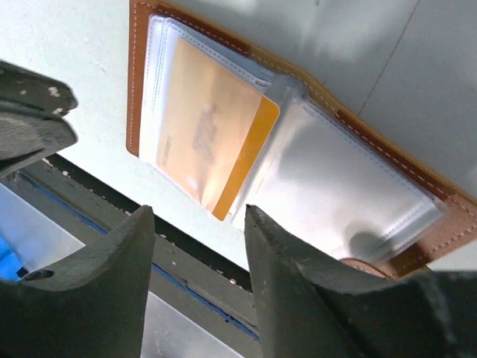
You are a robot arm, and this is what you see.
The brown card holder at column 466, row 222 lies to the gripper's right.
From the fingertips, the distance to the gold credit card at column 219, row 114 comes to 44mm.
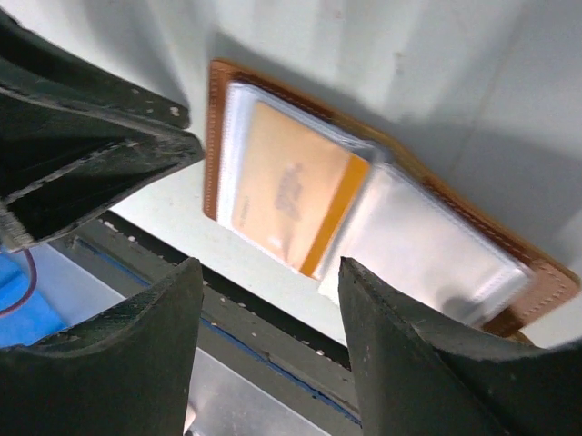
The gold credit card at column 304, row 174 lies to the gripper's right.
From the fingertips, the distance to the brown card holder at column 556, row 285 comes to 93mm.
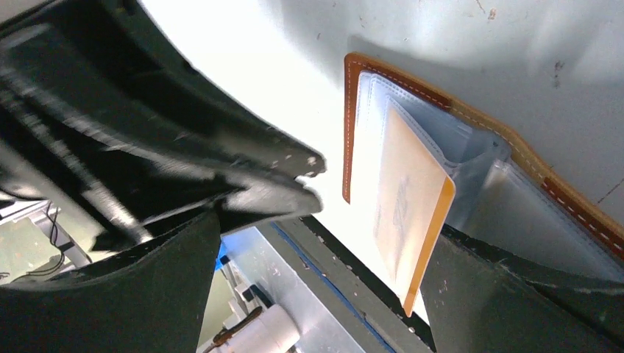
The brown card holder at column 603, row 227 lies to the gripper's right.
